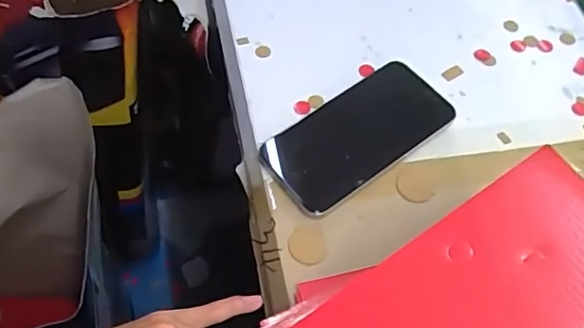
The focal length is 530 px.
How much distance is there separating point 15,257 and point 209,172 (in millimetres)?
472

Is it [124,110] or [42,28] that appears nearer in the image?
[42,28]

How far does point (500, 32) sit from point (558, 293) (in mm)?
292

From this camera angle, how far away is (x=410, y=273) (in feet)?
1.083

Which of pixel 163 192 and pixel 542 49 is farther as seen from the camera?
pixel 163 192

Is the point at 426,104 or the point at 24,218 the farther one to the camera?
the point at 24,218

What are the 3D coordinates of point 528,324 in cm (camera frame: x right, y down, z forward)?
(13.2, 9.0, 31.3)

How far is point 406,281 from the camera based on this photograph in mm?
330

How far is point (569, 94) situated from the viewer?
49.2 cm

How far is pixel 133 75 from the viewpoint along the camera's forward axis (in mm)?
583

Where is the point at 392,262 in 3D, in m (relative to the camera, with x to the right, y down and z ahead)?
(0.061, 0.061, 0.334)

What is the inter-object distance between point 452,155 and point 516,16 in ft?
0.594

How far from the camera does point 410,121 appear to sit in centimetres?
43.9

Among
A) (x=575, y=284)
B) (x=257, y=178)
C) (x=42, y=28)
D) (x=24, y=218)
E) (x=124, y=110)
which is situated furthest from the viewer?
(x=24, y=218)

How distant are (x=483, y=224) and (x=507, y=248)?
0.060ft

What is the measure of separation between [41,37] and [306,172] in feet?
0.922

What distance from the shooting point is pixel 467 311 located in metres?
0.322

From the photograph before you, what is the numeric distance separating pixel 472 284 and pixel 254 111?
0.219m

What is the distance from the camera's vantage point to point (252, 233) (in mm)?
424

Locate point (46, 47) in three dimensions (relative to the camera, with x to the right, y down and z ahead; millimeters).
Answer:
(-235, -112, 493)

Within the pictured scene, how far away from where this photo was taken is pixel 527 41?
20.57 inches

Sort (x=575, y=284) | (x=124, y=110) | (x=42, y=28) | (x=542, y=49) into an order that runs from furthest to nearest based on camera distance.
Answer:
(x=124, y=110)
(x=542, y=49)
(x=42, y=28)
(x=575, y=284)

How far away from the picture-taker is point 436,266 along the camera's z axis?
0.328 metres
